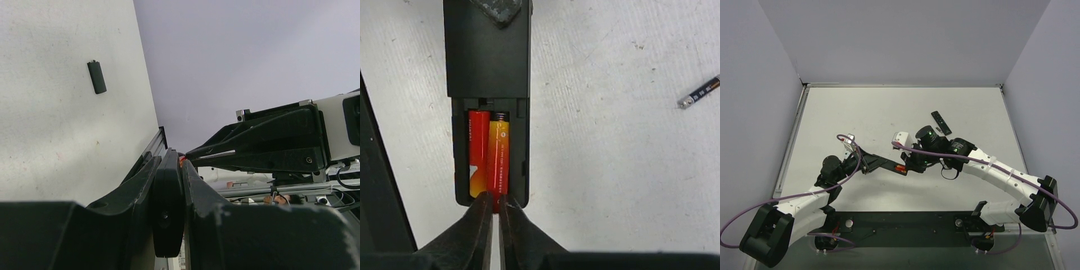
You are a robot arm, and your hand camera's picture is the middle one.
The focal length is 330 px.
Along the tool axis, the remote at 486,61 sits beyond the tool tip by 45 millimetres.
